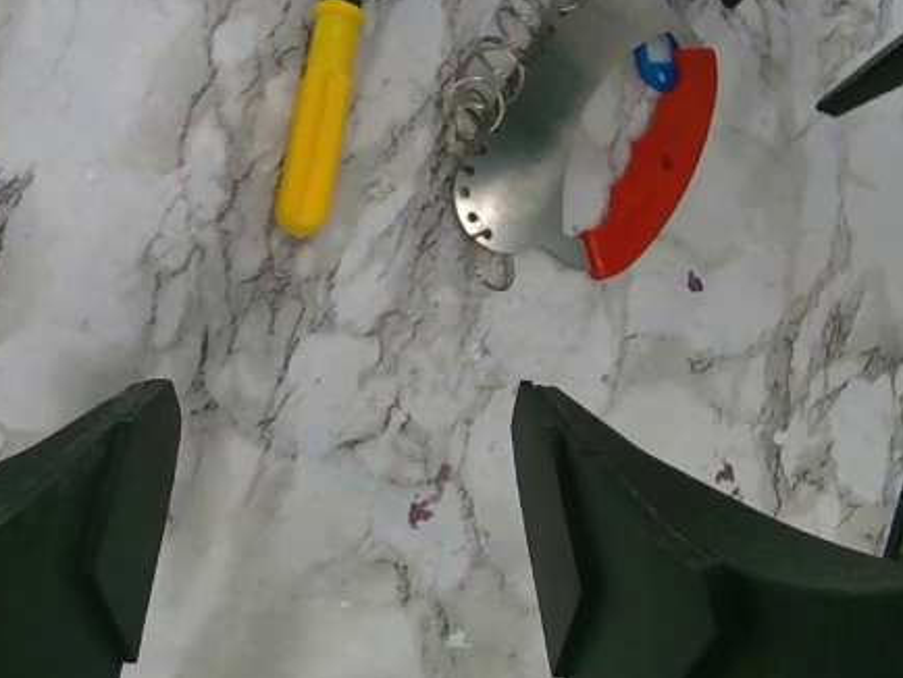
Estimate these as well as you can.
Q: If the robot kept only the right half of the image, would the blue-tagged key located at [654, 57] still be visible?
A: yes
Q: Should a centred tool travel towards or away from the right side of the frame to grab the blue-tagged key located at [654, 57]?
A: towards
